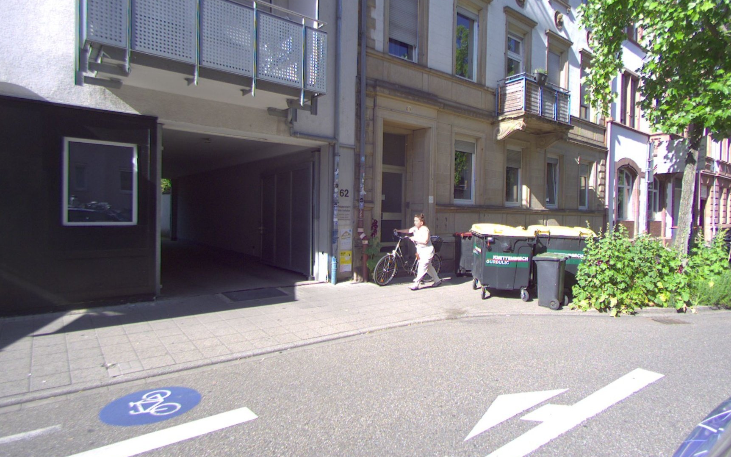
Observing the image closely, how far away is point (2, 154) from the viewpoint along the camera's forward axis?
5517mm

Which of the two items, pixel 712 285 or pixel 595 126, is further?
pixel 595 126

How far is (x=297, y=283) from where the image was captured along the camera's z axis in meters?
8.35

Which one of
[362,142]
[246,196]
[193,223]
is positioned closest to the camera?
[362,142]

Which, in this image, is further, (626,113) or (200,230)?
(626,113)

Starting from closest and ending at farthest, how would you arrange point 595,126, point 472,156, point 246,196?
point 472,156
point 246,196
point 595,126

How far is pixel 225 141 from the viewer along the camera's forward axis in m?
10.5

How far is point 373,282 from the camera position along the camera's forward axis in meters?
8.81

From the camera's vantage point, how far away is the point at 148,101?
6.54 metres

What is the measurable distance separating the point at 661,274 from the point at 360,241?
18.3ft

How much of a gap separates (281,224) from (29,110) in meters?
5.39

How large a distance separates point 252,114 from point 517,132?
27.1 feet

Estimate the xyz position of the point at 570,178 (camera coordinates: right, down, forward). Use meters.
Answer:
(7.14, -1.68, 14.44)

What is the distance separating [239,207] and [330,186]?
17.8 ft

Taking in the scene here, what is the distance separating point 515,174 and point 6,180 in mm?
12313

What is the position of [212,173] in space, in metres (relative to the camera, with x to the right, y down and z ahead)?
(-5.46, -1.89, 15.09)

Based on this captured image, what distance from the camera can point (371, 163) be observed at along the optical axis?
9.15 meters

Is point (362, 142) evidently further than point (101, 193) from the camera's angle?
Yes

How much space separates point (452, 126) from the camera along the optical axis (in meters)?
10.7

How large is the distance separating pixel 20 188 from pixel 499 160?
417 inches

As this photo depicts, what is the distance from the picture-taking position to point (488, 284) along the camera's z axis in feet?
25.9

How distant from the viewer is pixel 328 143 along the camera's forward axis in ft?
28.4

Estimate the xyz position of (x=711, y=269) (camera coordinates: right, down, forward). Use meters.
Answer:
(6.61, 0.75, 7.91)
